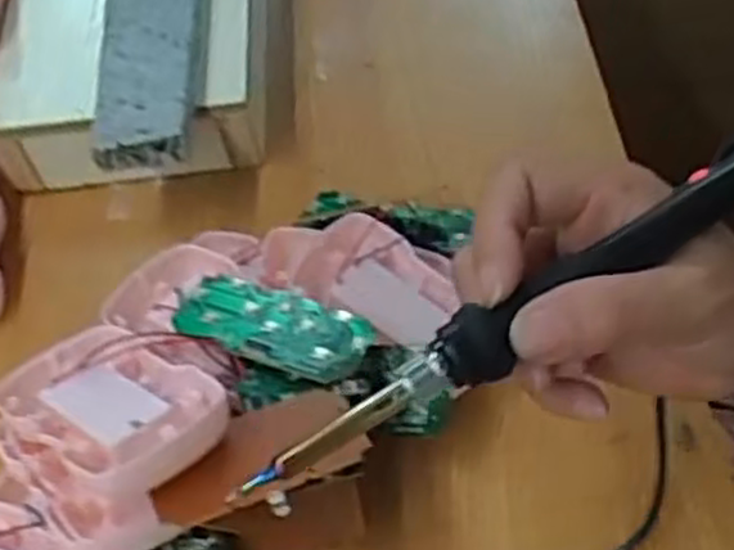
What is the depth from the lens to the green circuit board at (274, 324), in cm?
36.0
